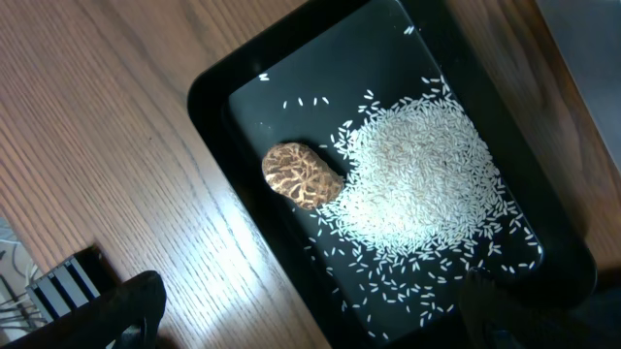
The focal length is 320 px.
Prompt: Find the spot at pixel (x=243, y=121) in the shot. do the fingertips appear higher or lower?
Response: lower

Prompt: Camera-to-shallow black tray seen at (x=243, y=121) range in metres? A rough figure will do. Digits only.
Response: 0.26

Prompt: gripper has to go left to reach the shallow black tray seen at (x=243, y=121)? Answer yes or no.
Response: yes

